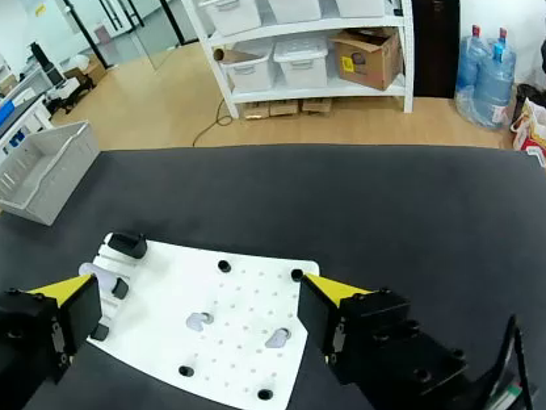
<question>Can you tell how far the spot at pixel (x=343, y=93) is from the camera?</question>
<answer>~150.5 centimetres</answer>
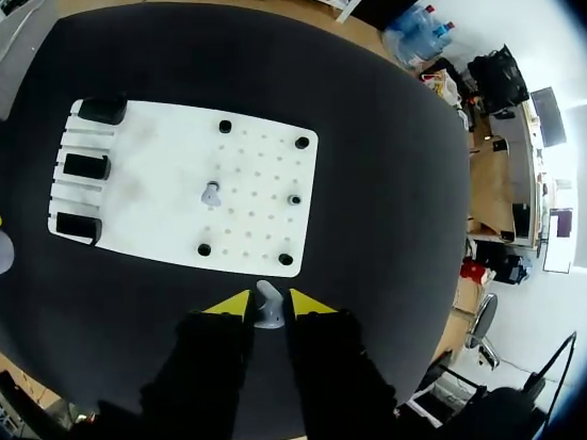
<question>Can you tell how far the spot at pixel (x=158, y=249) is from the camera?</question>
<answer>~18.7 centimetres</answer>
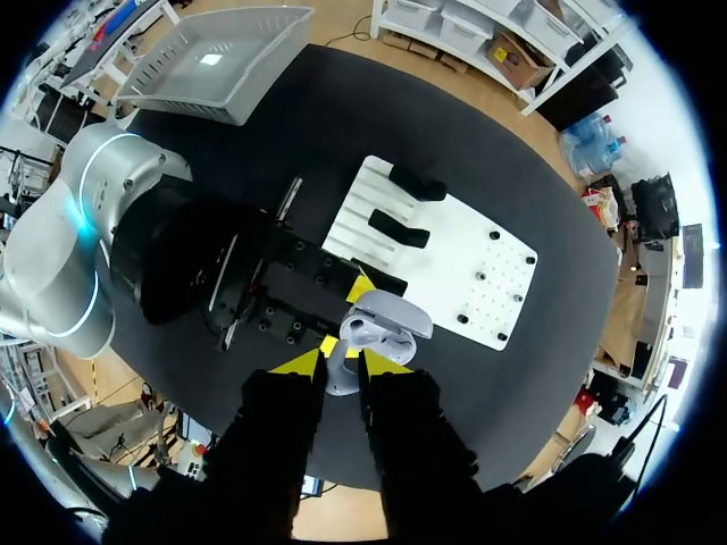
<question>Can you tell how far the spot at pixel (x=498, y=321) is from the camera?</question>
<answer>~28.6 centimetres</answer>
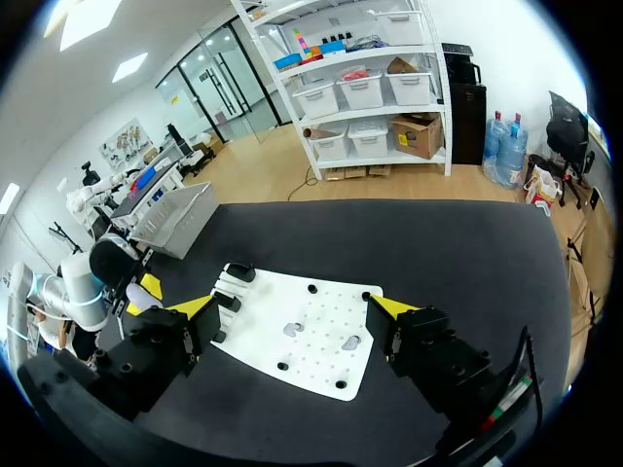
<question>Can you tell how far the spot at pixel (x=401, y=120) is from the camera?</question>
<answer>~121.9 centimetres</answer>
